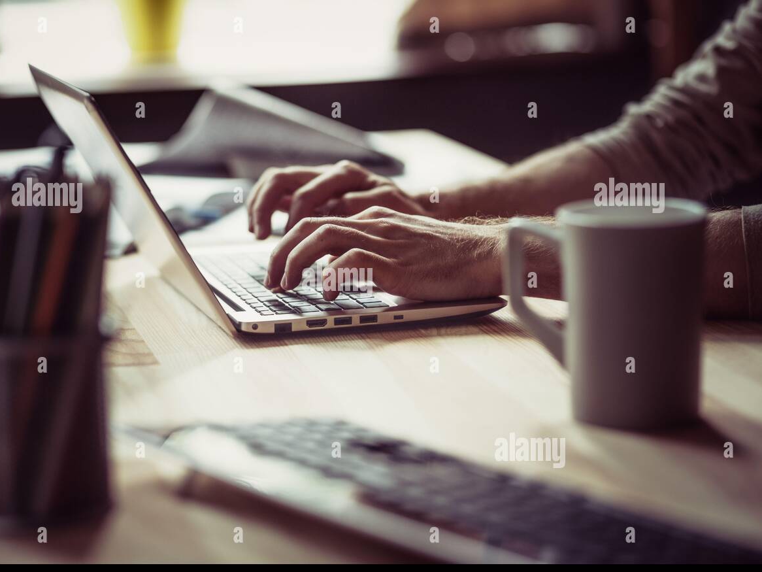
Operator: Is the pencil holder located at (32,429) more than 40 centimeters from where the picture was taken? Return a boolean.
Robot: true
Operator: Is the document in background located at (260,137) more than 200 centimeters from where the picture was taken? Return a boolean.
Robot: false
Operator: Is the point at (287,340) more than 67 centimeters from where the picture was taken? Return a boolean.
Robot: true
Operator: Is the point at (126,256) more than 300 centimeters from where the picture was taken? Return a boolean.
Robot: false
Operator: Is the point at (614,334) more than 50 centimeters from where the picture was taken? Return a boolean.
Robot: true
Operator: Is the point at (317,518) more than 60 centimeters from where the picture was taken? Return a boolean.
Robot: true
